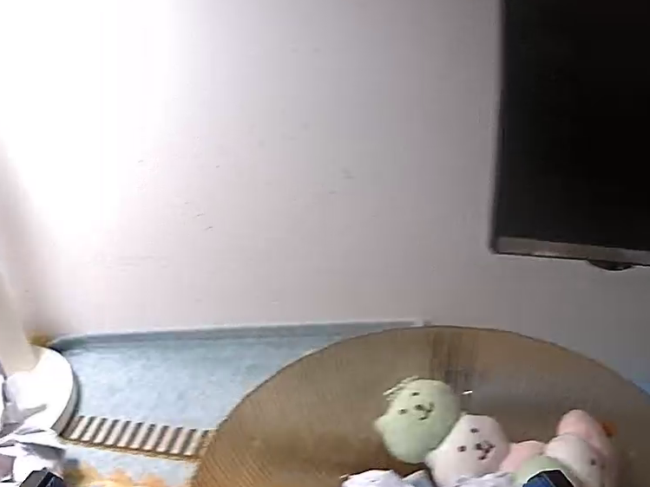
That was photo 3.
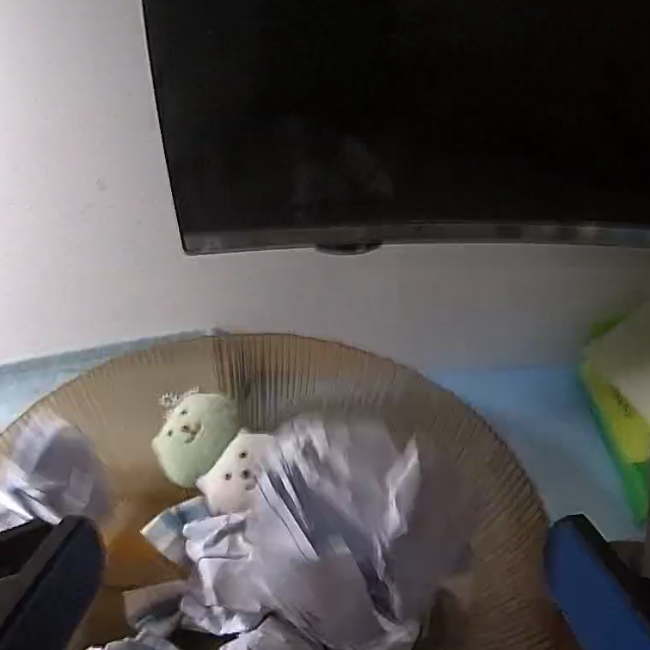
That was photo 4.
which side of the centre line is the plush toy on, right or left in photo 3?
right

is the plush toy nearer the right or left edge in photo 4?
left

